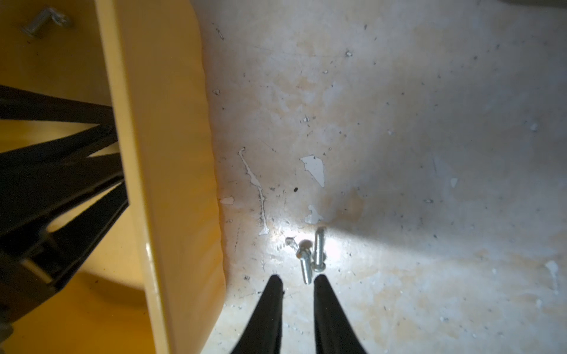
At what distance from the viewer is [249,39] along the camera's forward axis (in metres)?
0.116

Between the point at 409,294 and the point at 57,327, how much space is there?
254 millimetres

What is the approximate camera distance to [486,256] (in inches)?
4.51

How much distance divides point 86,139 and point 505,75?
0.218 meters

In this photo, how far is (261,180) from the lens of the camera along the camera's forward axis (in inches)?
5.07

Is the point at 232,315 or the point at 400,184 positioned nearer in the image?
the point at 400,184

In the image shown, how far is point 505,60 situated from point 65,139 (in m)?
0.222

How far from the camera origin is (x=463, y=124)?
4.15 inches

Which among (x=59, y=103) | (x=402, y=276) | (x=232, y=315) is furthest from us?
(x=232, y=315)

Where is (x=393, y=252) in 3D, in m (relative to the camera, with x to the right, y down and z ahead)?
(0.066, 0.045, 0.123)

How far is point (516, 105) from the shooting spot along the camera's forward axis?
100 millimetres

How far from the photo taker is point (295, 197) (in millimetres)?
127

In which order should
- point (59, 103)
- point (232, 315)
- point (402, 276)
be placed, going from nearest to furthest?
point (59, 103) < point (402, 276) < point (232, 315)

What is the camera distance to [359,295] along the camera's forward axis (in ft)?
0.431

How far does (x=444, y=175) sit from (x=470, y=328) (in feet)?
0.307

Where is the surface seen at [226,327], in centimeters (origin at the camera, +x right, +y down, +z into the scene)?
(-4.6, 11.0, 15.4)

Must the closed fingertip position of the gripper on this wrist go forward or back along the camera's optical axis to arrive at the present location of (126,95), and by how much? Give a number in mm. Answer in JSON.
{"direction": "back", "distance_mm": 31}

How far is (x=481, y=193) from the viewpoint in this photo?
0.109m

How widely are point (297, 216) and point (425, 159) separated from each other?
80 mm

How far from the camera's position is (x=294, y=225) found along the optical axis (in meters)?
0.130

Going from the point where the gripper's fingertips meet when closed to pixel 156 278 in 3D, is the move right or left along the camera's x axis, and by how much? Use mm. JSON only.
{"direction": "left", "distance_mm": 53}

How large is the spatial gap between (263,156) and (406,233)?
9.7cm

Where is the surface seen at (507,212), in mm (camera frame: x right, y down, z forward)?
(122, 20, 109)

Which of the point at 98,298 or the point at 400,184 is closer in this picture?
the point at 400,184

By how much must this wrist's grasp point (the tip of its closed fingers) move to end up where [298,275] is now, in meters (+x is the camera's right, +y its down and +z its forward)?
(0.004, 0.013, 0.042)

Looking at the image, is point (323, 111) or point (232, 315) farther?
point (232, 315)

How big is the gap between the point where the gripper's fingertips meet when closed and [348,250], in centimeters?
4.8
